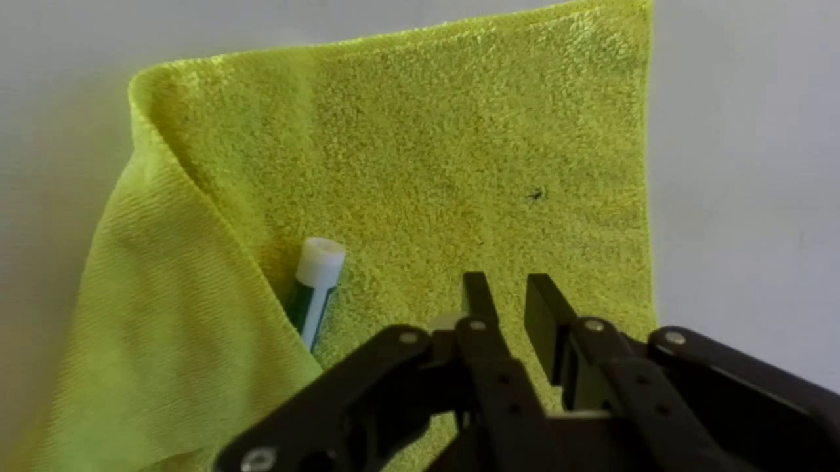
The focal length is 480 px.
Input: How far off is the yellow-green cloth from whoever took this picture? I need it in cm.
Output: 21.3
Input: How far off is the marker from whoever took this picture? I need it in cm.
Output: 20.6
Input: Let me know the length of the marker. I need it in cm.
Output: 4.3
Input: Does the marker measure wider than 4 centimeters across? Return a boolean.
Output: False
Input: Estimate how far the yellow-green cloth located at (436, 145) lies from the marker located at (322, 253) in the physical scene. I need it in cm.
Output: 6.9
